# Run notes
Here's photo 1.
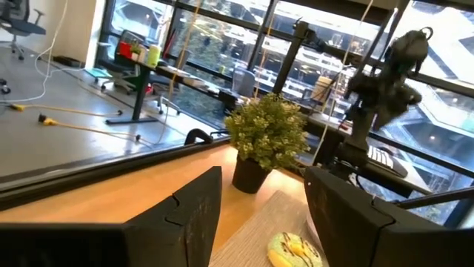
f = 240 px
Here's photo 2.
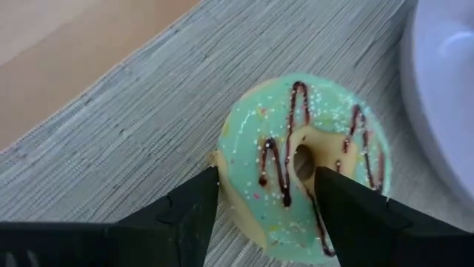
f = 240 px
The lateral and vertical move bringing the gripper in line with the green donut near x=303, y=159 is 0.8 in right and 0.3 in up.
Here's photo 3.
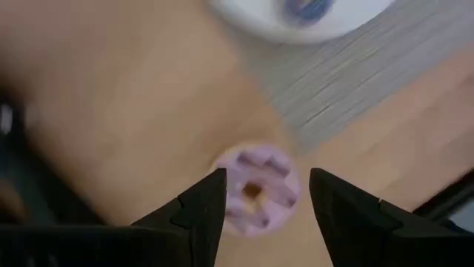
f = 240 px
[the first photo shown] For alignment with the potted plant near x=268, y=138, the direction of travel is right.
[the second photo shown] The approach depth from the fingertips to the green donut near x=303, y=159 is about 0.2 in.
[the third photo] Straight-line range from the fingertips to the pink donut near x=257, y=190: 3.5 in.
